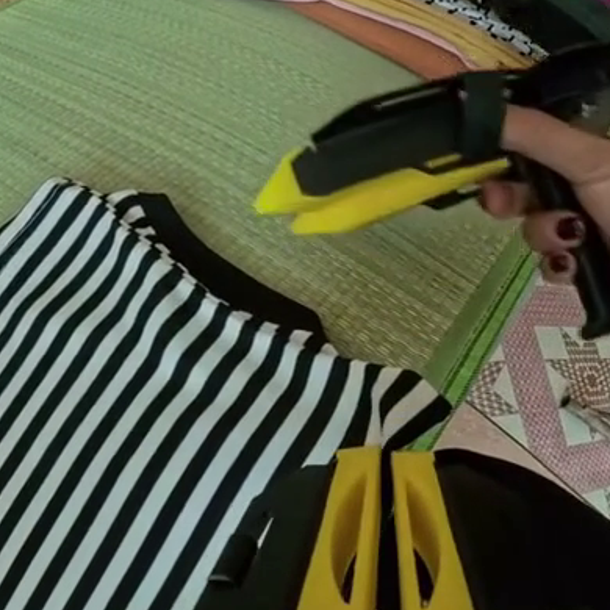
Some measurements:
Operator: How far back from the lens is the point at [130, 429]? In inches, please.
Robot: Approximately 6.8 in.
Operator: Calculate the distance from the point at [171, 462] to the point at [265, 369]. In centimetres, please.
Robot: Approximately 5.6 cm.
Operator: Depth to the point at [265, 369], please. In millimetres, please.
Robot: Approximately 191 mm.
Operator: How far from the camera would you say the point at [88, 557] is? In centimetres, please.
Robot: Approximately 14.9 cm.
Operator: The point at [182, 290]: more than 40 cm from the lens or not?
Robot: No.
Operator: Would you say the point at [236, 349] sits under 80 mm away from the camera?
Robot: No.
